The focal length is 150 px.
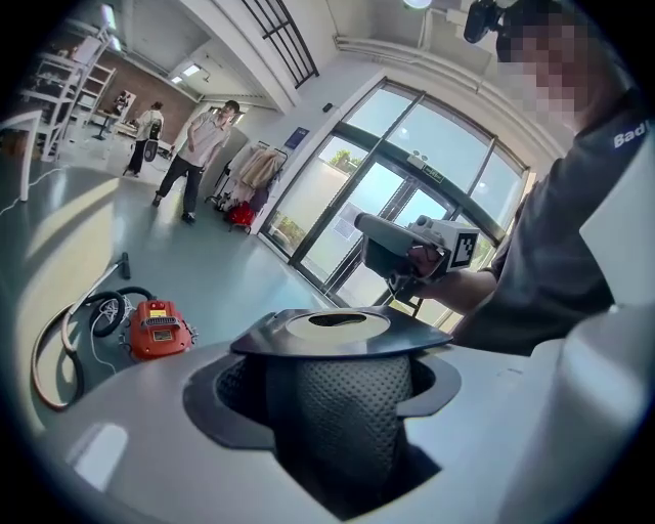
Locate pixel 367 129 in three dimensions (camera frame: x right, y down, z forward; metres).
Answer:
(0.742, -2.395, 2.272)

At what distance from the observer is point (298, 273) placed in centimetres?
266.8

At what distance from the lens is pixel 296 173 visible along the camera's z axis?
8.591ft

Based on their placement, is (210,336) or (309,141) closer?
(210,336)

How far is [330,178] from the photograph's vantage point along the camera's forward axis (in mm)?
2548

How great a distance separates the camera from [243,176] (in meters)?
2.043

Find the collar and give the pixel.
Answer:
[337, 331]

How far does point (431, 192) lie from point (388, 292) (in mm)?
1733

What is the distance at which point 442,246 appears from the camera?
0.186 m

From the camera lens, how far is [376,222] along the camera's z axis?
7.64 inches

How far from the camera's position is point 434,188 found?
6.593 ft

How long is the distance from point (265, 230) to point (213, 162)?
184.1 centimetres

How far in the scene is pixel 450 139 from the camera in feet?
6.006

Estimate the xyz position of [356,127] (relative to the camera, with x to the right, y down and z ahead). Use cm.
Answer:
(54.0, -245.0, 229.6)

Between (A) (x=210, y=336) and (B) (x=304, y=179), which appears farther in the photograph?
(B) (x=304, y=179)

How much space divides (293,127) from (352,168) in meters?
1.420

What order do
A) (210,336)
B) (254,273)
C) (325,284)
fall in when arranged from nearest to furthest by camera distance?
1. (210,336)
2. (254,273)
3. (325,284)

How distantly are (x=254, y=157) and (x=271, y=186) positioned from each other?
1.957ft
